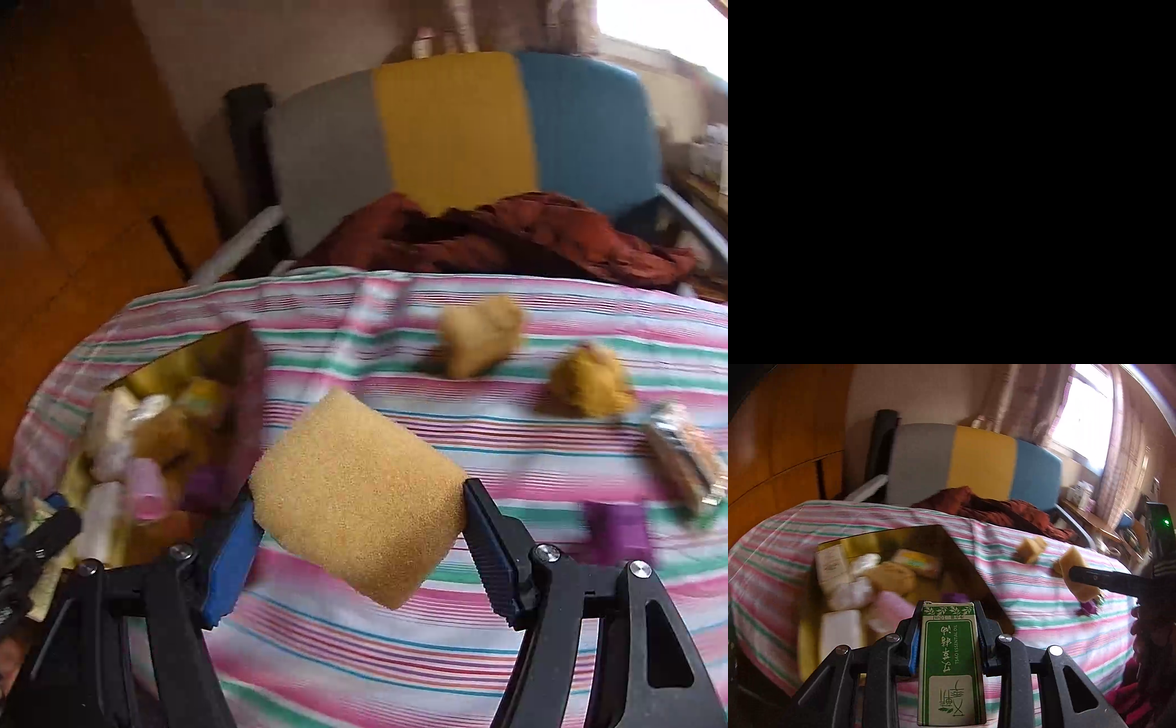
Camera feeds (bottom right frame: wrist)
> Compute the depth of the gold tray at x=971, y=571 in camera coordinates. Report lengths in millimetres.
Roughly 288 mm.
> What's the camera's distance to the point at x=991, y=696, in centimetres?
The point at x=991, y=696 sits about 16.4 cm away.
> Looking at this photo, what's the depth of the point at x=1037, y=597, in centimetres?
31.7 cm from the camera.
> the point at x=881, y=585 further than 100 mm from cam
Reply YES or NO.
YES
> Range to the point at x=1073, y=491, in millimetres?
Maybe 1114 mm.
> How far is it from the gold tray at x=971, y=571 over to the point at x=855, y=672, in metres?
Best guess: 0.246 m.
